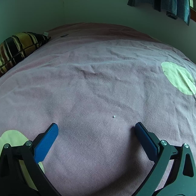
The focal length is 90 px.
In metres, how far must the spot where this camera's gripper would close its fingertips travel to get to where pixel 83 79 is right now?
0.07

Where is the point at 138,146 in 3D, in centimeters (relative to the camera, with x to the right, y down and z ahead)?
(4.3, 5.1, 8.2)

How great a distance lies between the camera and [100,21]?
37.1 centimetres

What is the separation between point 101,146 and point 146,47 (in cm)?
25.2

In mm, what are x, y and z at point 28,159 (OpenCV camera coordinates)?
(-48, 42, 40)

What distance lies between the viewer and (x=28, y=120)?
96 millimetres

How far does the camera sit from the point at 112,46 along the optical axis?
193 mm

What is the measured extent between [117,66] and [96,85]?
56 millimetres

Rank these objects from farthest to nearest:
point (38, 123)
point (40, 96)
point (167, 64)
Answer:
point (167, 64) → point (40, 96) → point (38, 123)

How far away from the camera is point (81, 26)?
315 mm

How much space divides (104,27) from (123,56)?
229 millimetres

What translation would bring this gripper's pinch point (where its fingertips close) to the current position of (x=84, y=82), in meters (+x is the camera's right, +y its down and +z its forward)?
(-0.017, -0.061, 0.003)

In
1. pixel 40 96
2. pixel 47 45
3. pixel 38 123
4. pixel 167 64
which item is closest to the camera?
pixel 38 123

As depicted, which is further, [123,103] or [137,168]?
[123,103]

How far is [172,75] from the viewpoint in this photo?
0.14 m

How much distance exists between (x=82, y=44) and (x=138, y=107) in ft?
0.63

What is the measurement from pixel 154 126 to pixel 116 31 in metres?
0.32

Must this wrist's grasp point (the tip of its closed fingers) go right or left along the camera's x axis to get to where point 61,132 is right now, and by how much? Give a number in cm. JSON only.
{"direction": "left", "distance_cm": 3.7}

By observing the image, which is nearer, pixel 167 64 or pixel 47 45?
pixel 167 64

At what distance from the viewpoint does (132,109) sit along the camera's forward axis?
10.7 cm

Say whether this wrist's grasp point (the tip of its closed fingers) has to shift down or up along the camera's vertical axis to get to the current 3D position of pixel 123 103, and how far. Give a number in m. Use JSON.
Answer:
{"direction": "up", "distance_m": 0.032}

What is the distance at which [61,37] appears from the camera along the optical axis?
0.25 metres

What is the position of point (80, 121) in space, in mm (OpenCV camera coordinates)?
(-19, 26, 99)

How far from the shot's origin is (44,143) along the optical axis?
0.07 m

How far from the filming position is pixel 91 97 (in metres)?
0.12

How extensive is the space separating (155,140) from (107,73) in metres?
0.11

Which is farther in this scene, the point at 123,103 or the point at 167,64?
the point at 167,64
